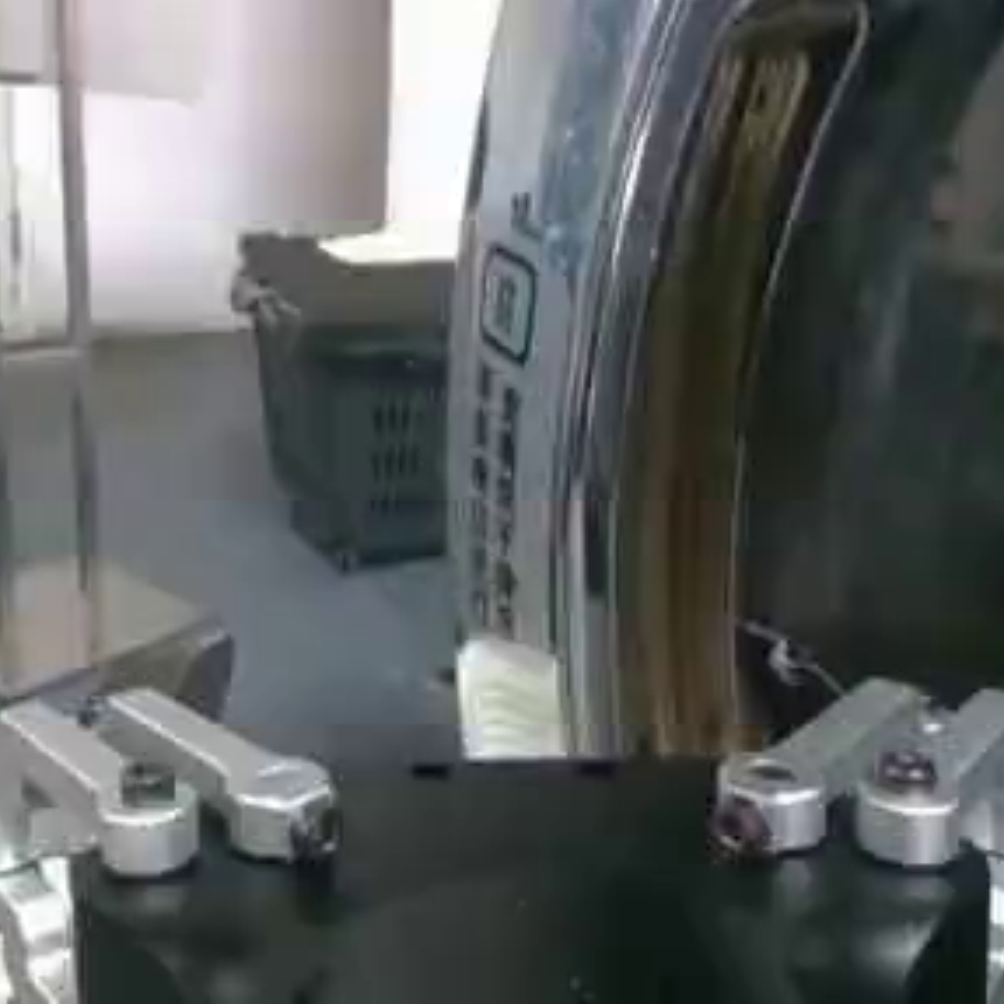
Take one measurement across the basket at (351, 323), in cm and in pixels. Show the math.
Actual size ≈ 42.5 cm
Edges: (335, 561), (343, 264)
Size in the image = √((343 − 335)² + (561 − 264)²) = 297 px
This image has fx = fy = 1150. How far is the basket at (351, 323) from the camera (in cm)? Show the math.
Distance = focal length × actual size / size in the image = 1150 × 42.5 / 297 = 164.6 cm
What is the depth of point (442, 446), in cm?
163.5
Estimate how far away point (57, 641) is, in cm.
135.2
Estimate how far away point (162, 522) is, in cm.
176.4
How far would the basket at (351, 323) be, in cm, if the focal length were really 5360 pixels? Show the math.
Distance = focal length × actual size / size in the image = 5360 × 42.5 / 297 = 767.0 cm
